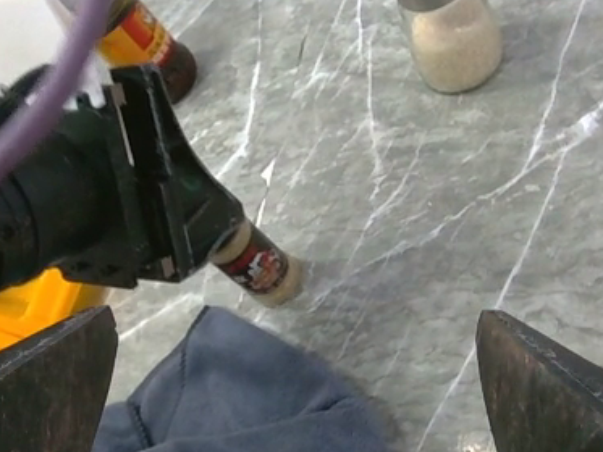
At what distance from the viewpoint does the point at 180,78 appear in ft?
1.918

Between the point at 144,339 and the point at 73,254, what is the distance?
220 mm

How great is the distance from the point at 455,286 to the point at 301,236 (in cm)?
12.2

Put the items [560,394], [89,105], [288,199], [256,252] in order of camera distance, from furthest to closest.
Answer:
[288,199], [256,252], [89,105], [560,394]

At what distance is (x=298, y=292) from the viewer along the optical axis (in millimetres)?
439

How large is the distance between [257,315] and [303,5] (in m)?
0.297

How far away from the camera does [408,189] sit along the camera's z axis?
0.438 metres

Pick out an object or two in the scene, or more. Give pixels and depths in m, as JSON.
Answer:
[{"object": "red-capped bottle", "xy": [133, 25], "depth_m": 0.533}, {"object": "small spice jar", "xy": [264, 265], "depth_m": 0.406}]

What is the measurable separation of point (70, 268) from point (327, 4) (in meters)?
0.365

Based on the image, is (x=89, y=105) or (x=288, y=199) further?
(x=288, y=199)

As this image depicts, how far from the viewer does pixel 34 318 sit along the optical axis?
0.484 metres

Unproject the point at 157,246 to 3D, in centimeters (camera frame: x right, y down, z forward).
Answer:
(-6.6, 0.9, 29.5)

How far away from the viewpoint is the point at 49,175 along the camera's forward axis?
255mm

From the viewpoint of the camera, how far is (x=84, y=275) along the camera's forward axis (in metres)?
0.307

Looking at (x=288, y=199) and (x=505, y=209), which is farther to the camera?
(x=288, y=199)

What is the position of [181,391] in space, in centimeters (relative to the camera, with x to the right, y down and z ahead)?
(-8.2, 11.4, 43.7)

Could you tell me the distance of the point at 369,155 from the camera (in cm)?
46.7

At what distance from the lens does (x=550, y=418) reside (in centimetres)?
10.1
